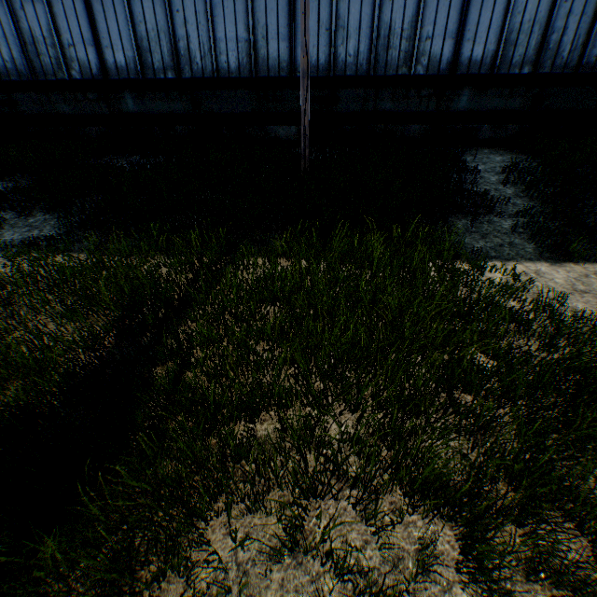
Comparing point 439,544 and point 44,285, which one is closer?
point 439,544

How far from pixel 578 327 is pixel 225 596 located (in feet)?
15.6

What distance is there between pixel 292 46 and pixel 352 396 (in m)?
12.5

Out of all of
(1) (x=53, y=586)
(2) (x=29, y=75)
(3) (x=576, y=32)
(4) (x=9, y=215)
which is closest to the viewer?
(1) (x=53, y=586)

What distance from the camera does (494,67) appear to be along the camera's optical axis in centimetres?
1060

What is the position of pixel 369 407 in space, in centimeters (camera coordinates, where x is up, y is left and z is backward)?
(-124, -81, -340)

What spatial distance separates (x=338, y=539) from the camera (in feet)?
8.20

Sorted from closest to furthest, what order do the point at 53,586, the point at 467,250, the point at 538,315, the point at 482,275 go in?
the point at 53,586
the point at 538,315
the point at 482,275
the point at 467,250

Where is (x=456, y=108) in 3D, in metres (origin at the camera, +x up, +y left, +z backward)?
(7.29, -6.07, -11.47)

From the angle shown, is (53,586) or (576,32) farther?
(576,32)

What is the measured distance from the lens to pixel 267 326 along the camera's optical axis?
13.5 ft

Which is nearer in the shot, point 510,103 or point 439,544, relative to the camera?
point 439,544

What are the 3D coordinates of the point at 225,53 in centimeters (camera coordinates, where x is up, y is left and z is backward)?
(897, 268, -1094)

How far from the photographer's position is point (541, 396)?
3.31 metres

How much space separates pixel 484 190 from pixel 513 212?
2.88 ft

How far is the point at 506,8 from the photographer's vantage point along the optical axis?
32.7 feet

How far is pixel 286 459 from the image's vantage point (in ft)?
9.46

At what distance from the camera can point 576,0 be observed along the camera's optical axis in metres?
9.76

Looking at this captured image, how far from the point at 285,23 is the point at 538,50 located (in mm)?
8859

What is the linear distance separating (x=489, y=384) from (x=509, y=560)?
1.55 metres

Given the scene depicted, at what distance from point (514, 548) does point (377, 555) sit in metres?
1.02

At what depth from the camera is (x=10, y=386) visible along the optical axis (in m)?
3.55

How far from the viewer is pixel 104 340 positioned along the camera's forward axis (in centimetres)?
405
